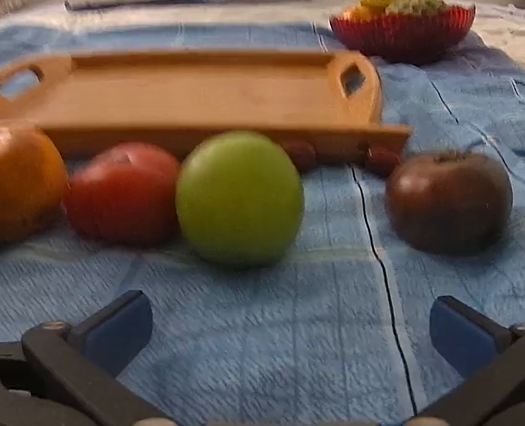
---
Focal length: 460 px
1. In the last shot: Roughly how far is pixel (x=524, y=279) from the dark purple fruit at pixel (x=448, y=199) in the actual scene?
That's roughly 50 millimetres.
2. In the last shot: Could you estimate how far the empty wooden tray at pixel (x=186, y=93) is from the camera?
Looks like 418 millimetres.
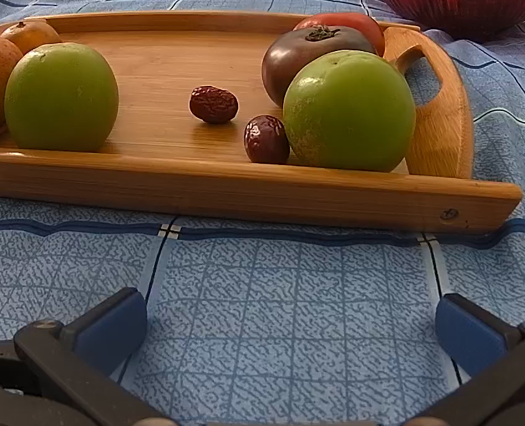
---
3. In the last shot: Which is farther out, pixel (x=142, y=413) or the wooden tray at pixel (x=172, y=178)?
That's the wooden tray at pixel (x=172, y=178).
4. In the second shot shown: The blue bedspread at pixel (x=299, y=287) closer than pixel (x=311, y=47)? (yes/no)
yes
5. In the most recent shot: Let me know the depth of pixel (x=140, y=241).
186 millimetres, roughly.
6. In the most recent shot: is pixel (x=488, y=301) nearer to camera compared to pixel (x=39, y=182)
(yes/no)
yes
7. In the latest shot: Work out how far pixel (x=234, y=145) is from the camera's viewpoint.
234 millimetres.
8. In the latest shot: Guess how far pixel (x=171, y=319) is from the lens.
It's roughly 153 millimetres from the lens.
